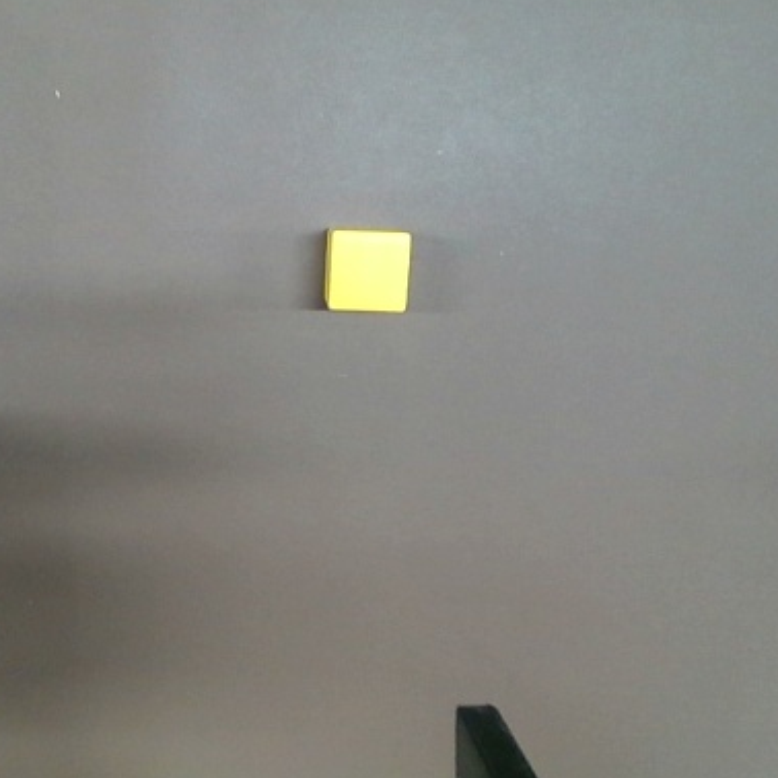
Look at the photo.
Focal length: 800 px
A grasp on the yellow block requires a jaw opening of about 2 inches.
